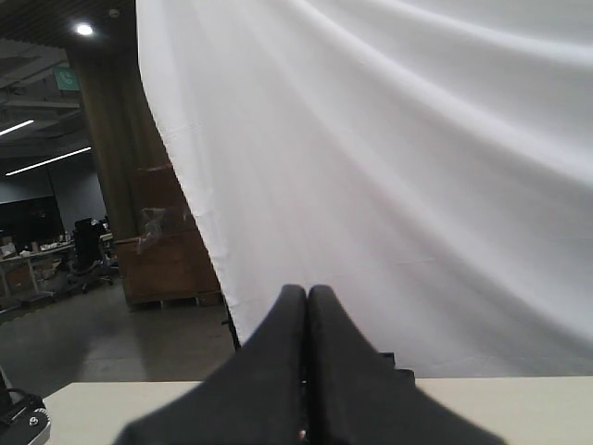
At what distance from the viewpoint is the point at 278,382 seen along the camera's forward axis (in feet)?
0.233

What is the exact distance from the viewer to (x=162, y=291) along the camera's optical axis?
3363 millimetres

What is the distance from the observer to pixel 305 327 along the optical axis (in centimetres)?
9.8

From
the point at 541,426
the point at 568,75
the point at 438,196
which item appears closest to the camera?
the point at 541,426

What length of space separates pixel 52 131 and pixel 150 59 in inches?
160.39

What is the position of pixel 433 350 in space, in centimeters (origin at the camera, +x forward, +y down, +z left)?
(79.7, 25.5, -23.9)

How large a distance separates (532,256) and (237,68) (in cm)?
57.7

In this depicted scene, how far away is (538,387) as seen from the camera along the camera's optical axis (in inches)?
20.16

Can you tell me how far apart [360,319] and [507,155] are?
2.392 feet

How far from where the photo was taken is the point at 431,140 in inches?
28.06

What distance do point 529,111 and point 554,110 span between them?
0.031 m

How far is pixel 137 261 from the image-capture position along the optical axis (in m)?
3.405

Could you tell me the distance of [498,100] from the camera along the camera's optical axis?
0.656 m

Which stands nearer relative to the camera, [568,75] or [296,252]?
[568,75]

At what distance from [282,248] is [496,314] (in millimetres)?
380

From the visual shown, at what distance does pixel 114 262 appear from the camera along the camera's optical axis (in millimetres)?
4335

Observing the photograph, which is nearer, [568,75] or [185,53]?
[568,75]

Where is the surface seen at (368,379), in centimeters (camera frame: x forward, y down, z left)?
(7.3, 2.8, -1.2)

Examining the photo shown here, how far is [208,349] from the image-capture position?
2.407m

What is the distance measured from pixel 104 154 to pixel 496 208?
3584 millimetres

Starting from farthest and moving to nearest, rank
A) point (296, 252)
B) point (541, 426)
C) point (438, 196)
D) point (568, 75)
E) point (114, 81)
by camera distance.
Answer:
point (114, 81) > point (296, 252) > point (438, 196) > point (568, 75) > point (541, 426)

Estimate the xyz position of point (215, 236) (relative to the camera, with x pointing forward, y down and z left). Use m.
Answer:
(0.855, 0.062, 0.150)

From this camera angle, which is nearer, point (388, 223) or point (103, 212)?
point (388, 223)
